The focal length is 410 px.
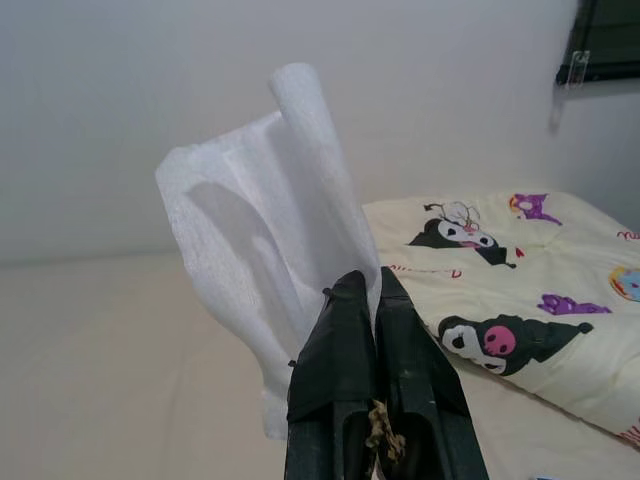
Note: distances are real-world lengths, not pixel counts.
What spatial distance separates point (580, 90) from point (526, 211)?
31.8 cm

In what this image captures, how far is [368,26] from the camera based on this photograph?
2.695ft

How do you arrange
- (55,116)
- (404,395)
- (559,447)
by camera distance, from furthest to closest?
(55,116) → (559,447) → (404,395)

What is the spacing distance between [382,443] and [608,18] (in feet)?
3.746

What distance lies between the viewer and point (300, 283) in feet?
0.394

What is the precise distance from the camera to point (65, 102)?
800mm

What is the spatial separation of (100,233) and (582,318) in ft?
3.006

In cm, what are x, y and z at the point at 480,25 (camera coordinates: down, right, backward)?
(-43.9, 33.5, -85.4)

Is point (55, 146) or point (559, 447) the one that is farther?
point (55, 146)

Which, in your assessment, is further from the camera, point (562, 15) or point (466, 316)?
point (562, 15)

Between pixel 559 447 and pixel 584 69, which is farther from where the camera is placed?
pixel 584 69

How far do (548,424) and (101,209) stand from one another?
35.20 inches

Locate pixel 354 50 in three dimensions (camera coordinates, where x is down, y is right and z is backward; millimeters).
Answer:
(-378, 69, -835)

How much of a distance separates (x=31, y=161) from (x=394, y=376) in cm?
97.3

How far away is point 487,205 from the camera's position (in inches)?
38.01

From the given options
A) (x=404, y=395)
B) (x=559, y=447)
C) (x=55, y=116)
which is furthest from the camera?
(x=55, y=116)

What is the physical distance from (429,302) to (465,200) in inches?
15.63

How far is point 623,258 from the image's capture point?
0.802 meters

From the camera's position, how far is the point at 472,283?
27.50 inches

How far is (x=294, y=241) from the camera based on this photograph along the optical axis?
0.121 m

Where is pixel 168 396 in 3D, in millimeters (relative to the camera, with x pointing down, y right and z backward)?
(229, -215, -573)

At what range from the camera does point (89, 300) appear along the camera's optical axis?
2.549ft

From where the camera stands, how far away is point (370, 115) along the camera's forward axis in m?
0.892
